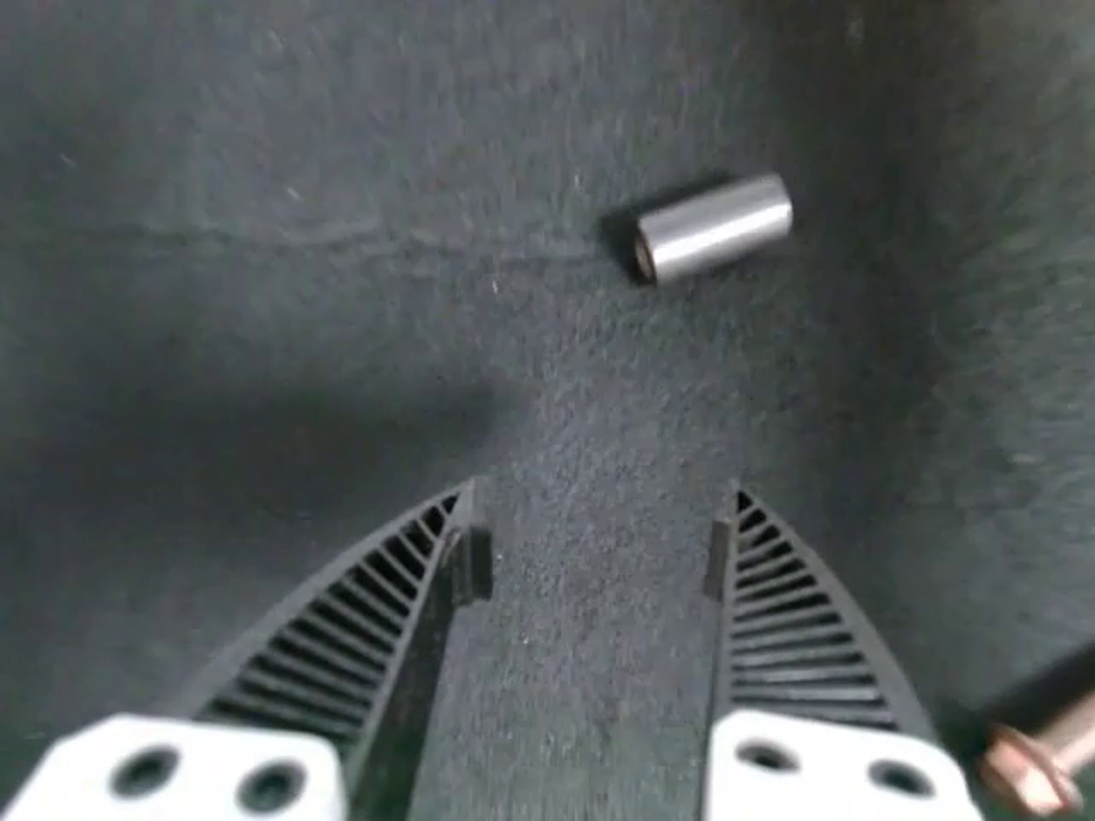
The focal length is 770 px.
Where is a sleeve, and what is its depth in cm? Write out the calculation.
Position in the image: (716, 228)
Edges: (634, 256), (789, 200)
Span in the image = sqrt((789 - 634)^2 + (256 - 200)^2) = 165 px
Real span: about 3.8 cm
Distance = focal length * real span / span in the image = 770 * 3.8 / 165 = 17.7 cm
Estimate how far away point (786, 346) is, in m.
0.188
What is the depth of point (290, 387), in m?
0.192
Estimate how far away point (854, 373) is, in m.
0.186
